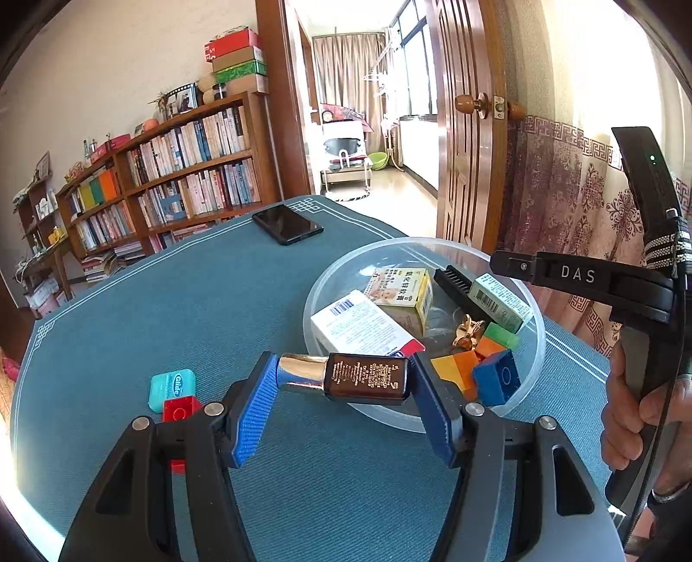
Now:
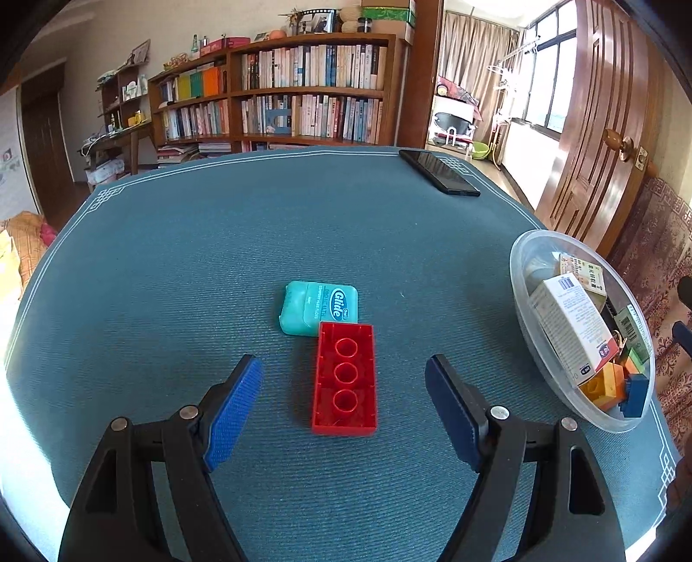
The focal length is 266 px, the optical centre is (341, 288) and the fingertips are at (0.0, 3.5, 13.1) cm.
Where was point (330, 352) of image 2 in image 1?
[171, 419]
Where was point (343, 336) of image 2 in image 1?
[177, 407]
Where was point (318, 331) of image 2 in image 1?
[164, 407]
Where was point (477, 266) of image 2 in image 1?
[298, 312]
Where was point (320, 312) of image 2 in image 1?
[167, 394]
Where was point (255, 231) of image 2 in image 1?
[143, 337]
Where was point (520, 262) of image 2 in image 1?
[316, 300]
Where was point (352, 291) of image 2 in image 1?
[188, 372]
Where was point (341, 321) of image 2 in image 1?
[177, 397]
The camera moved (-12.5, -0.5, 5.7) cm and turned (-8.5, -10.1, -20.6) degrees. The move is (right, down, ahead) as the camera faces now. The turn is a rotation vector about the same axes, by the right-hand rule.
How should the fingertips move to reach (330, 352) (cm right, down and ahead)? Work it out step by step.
In image 1: (171, 419)
Lens distortion: too large to triangulate
Depth by eye: about 14.4 cm
Right of the camera = (x - centre x) * depth / focal length = (330 - 341) * 14.4 / 266 = -0.6 cm
Down from the camera = (y - centre y) * depth / focal length = (352 - 288) * 14.4 / 266 = 3.5 cm
Offset = (right, down, depth) - fingertips = (-0.6, 3.5, 14.4) - (0.0, 3.5, 13.1) = (-0.6, 0.0, 1.3) cm
Would the fingertips close on that exact spot? maybe
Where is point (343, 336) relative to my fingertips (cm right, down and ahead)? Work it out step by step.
In image 1: (177, 407)
Lens distortion: too large to triangulate
Depth by eye: about 15.2 cm
Right of the camera = (x - centre x) * depth / focal length = (343 - 341) * 15.2 / 266 = 0.1 cm
Down from the camera = (y - centre y) * depth / focal length = (336 - 288) * 15.2 / 266 = 2.7 cm
Offset = (right, down, depth) - fingertips = (0.1, 2.7, 15.2) - (0.0, 3.5, 13.1) = (0.1, -0.8, 2.1) cm
Would the fingertips close on that exact spot? no
